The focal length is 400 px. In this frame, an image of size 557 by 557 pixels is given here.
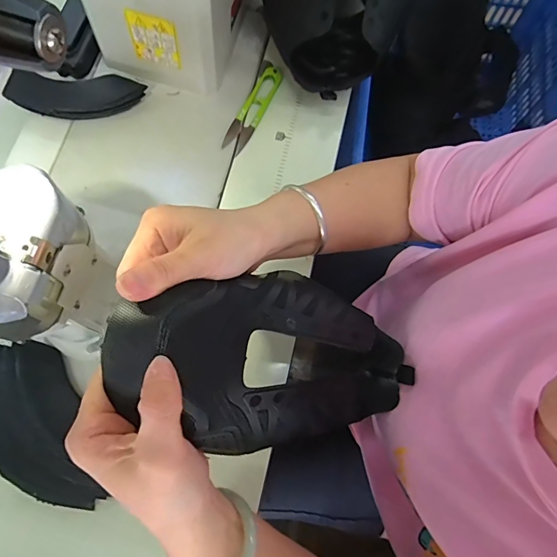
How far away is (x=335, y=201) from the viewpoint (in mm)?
323

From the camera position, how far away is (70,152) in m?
0.43

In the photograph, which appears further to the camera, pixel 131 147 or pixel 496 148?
pixel 131 147

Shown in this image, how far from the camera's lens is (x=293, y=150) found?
0.46 metres

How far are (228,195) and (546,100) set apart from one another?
29.68 inches

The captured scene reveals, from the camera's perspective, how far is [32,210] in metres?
0.23

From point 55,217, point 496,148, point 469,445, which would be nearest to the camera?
point 55,217

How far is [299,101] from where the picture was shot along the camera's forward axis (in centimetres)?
47.4

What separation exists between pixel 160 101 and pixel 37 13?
37.9 cm

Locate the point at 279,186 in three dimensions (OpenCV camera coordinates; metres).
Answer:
(0.001, -0.104, 0.451)

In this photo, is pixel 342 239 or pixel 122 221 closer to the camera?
pixel 342 239

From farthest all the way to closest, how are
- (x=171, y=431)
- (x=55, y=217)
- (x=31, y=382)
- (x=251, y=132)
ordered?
(x=251, y=132)
(x=31, y=382)
(x=55, y=217)
(x=171, y=431)

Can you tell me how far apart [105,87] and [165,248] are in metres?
0.30

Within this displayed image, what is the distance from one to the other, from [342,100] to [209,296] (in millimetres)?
324

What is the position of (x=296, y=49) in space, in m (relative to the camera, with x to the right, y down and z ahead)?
(0.021, -0.255, 0.447)

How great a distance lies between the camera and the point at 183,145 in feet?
1.49

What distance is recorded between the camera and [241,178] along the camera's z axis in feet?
1.48

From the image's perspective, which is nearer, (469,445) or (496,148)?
(469,445)

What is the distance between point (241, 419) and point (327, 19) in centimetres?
39.3

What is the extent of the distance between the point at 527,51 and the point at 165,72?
878 millimetres

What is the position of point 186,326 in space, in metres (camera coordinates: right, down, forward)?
(-0.055, 0.029, 0.240)

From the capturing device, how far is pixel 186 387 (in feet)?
0.78

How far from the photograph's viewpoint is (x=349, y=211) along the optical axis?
0.33 metres
